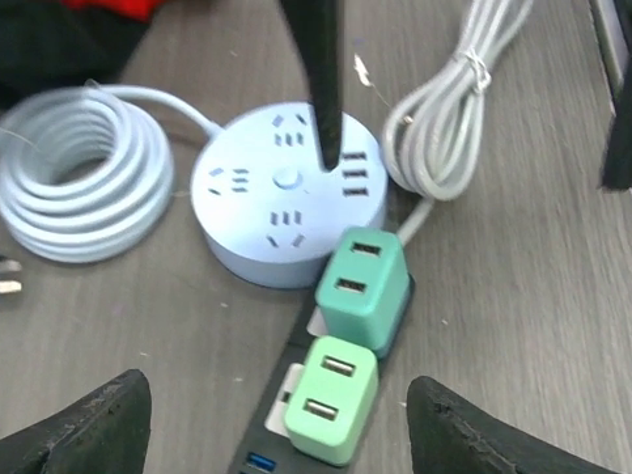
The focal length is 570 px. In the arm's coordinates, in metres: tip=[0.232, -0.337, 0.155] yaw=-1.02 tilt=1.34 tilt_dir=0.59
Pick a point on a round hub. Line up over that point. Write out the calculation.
Round hub: pixel (287, 197)
Where the gripper would land: (310, 449)
Error right in the image: about -0.014 m
Error up in the image: about 0.145 m
Image right, in the arm's axes = (cos(yaw), sin(yaw)) = (cos(-1.02), sin(-1.02)) = (0.523, -0.852)
Image up, in the arm's axes = (-sin(yaw), cos(yaw)) = (0.852, 0.523)
Move = error right * image right + error up * image up = -0.014 * (0.523, -0.852) + 0.145 * (0.852, 0.523) = (0.116, 0.088) m
Goal = tip + move = (0.232, -0.337) + (0.116, 0.088) = (0.348, -0.249) m
Length of the move = sqrt(0.116^2 + 0.088^2) = 0.146 m
Lined up already (within 0.02 m)? 0.146 >= 0.02, so no
